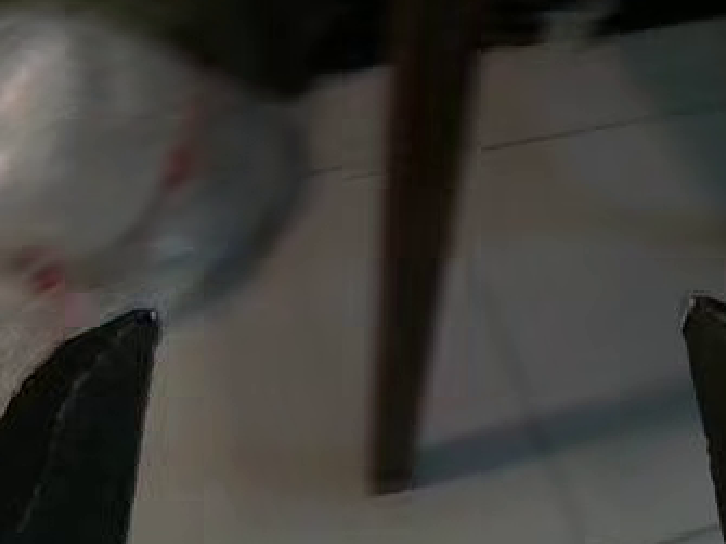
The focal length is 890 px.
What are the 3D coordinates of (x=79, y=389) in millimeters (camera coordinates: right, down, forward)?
(-28, 12, 89)

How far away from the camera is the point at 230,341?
995 millimetres

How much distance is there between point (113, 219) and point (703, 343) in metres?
0.843

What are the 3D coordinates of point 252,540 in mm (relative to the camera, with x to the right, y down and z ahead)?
(-108, 257, 863)

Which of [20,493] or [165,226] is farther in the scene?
[165,226]

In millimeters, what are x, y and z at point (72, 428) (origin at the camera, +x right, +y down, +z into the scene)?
(-28, 15, 85)

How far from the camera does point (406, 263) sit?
58.2 cm

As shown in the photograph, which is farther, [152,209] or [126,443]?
[152,209]

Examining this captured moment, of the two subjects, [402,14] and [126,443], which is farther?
[402,14]

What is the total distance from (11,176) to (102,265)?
145mm

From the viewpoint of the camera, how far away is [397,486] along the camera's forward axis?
879 millimetres

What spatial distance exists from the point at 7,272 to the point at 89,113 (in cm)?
19.9

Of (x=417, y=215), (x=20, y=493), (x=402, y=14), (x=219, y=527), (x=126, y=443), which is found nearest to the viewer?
(x=20, y=493)

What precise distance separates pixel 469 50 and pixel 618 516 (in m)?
0.588

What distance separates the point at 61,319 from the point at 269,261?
25.1 centimetres

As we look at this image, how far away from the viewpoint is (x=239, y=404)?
94.6 centimetres

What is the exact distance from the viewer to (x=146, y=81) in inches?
35.62

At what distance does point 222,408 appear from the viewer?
94.3 centimetres

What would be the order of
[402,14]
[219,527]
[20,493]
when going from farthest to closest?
[219,527] → [402,14] → [20,493]

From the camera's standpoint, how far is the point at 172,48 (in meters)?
0.979

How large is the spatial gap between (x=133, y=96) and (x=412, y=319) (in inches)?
16.66

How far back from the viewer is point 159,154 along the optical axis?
0.918 meters

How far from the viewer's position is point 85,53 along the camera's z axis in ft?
2.824
